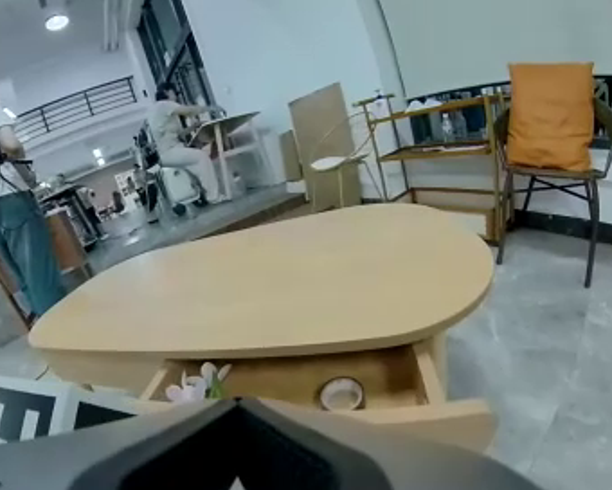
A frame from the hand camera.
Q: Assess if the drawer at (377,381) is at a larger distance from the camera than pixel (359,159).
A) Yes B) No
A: B)
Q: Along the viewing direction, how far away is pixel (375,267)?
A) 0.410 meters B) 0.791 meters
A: A)
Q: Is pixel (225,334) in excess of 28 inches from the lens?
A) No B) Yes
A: A)
